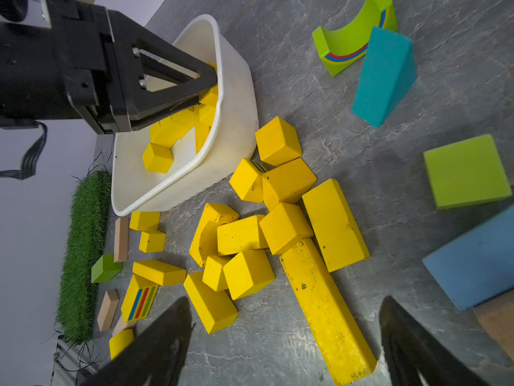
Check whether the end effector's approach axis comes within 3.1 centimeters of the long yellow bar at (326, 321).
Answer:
no
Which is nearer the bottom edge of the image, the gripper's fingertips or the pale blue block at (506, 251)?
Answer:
the gripper's fingertips
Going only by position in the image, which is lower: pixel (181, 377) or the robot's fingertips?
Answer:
pixel (181, 377)
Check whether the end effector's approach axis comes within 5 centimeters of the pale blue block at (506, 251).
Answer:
no
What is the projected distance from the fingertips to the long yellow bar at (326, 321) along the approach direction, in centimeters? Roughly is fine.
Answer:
around 4 centimeters
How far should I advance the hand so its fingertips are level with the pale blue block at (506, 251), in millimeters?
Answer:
around 23 millimeters
